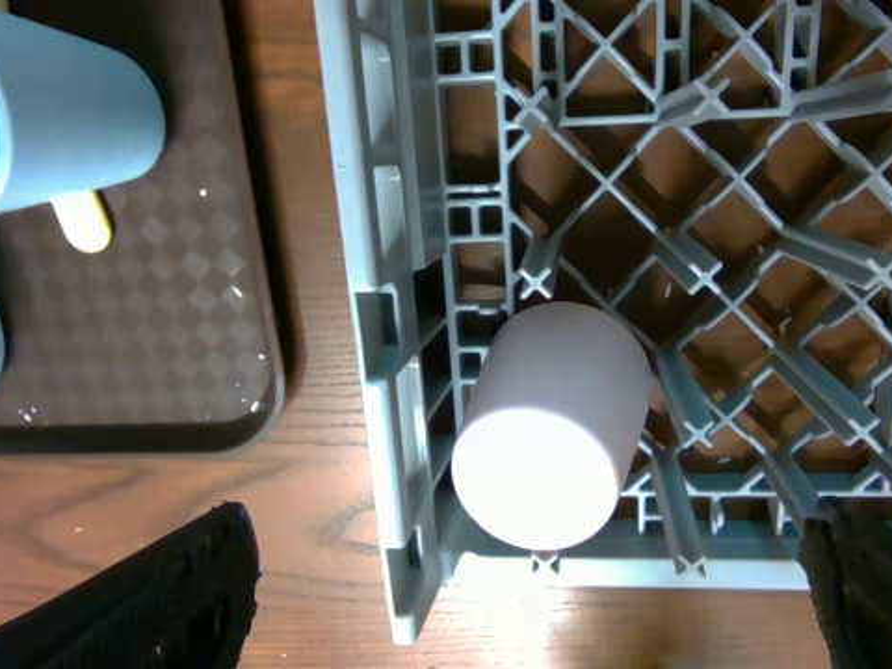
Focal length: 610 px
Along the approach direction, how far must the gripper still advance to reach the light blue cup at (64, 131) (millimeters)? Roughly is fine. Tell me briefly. Approximately 142 mm.
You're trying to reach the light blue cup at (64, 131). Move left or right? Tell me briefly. The answer is left.
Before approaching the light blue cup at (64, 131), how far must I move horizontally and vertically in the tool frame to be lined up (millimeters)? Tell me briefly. It's 157 mm to the left and 49 mm up.
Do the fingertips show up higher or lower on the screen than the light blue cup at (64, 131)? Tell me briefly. In the frame, the fingertips appear lower than the light blue cup at (64, 131).
